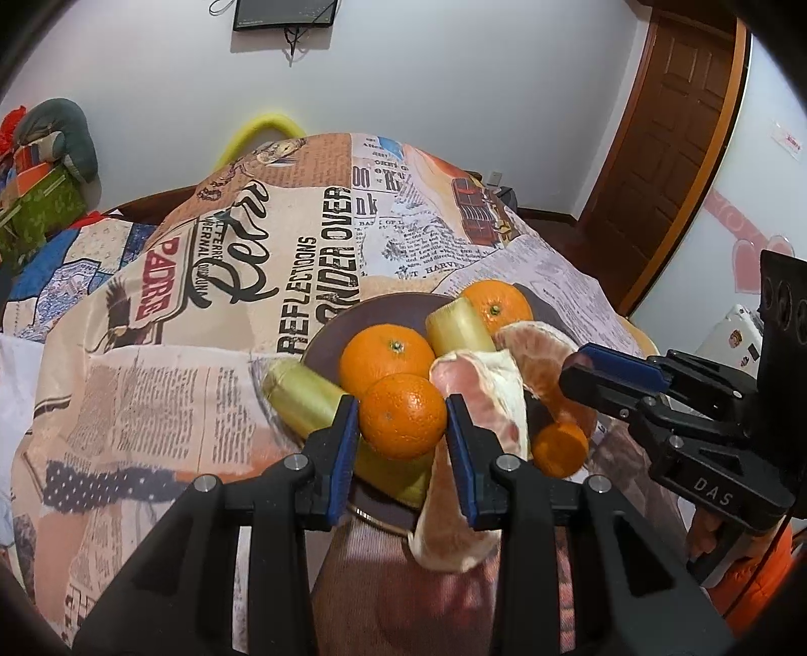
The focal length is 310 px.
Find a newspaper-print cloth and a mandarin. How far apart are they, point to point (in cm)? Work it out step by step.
Newspaper-print cloth: at (152, 394), depth ≈ 15.9 cm
Mandarin: at (402, 417), depth ≈ 10.4 cm
Offset across the image ≈ 17.5 cm
Depth offset = 15.9 − 10.4 = 5.5 cm
Total distance = √(offset across the image² + depth offset²) = √(17.5² + 5.5²) = 18.3 cm
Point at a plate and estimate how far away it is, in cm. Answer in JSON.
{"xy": [323, 338], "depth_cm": 21.7}
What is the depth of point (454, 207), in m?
0.47
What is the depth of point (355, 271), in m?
0.33
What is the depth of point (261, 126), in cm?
101.2
